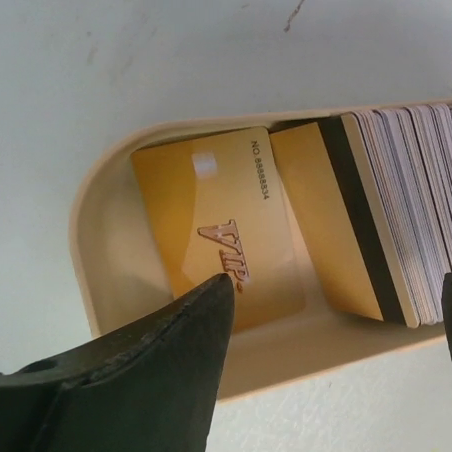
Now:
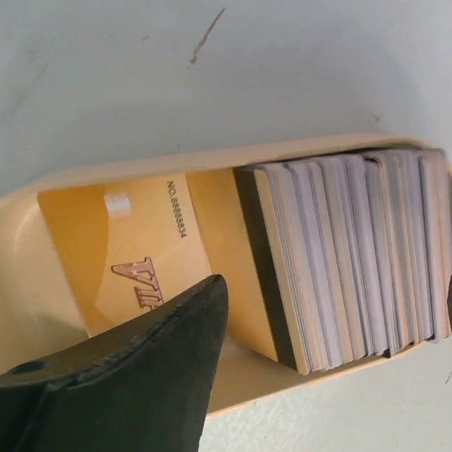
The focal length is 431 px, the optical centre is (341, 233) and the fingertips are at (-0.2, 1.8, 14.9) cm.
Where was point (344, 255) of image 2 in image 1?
[442, 205]
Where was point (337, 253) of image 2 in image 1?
[434, 203]
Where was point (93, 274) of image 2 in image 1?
[180, 237]
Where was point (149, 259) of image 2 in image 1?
[233, 222]
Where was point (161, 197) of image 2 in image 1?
[245, 157]
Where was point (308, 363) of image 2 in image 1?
[417, 315]
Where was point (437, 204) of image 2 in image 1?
out of view
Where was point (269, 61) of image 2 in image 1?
[353, 32]
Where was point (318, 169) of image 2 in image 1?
[407, 114]
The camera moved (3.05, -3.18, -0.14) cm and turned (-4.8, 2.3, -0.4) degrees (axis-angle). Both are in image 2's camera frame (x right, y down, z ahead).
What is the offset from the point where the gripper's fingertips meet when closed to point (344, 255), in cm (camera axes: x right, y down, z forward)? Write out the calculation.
In image 1: (442, 205)
Lens distortion: small
Corrected for the turn = (442, 205) rotated by (4.8, -2.3, 0.4) degrees = (425, 170)
Parallax in y = 170 - 255 = -85 px
Pixels from centre = 170 - 233 = -63 px
Depth = (focal length * move down - pixels from centre * move ahead) / parallax = (431 * (-3.18) - (-63) * (-0.14)) / (-85) = (-1370.58 - 8.82) / (-85) = -1379.4 / (-85) = 16.2 cm
Right of the camera = (x - centre x) * depth / focal length = (344 - 341) * 16.2 / 431 = 0.1 cm
Down from the camera = (y - centre y) * depth / focal length = (255 - 233) * 16.2 / 431 = 0.8 cm
Offset = (right, down, depth) - fingertips = (0.1, 0.8, 16.2) - (-0.2, 1.8, 14.9) = (0.3, -1.0, 1.3) cm
Would closing now pinch that exact spot? no
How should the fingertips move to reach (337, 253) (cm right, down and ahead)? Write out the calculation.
In image 1: (434, 203)
Lens distortion: small
Corrected for the turn = (434, 203) rotated by (4.8, -2.3, 0.4) degrees = (417, 167)
Parallax in y = 167 - 253 = -86 px
Pixels from centre = 167 - 233 = -66 px
Depth = (focal length * move down - pixels from centre * move ahead) / parallax = (431 * (-3.18) - (-66) * (-0.14)) / (-86) = (-1370.58 - 9.24) / (-86) = -1379.82 / (-86) = 16.0 cm
Right of the camera = (x - centre x) * depth / focal length = (337 - 341) * 16.0 / 431 = -0.1 cm
Down from the camera = (y - centre y) * depth / focal length = (253 - 233) * 16.0 / 431 = 0.7 cm
Offset = (right, down, depth) - fingertips = (-0.1, 0.7, 16.0) - (-0.2, 1.8, 14.9) = (0.1, -1.1, 1.1) cm
Would closing now pinch that exact spot? maybe
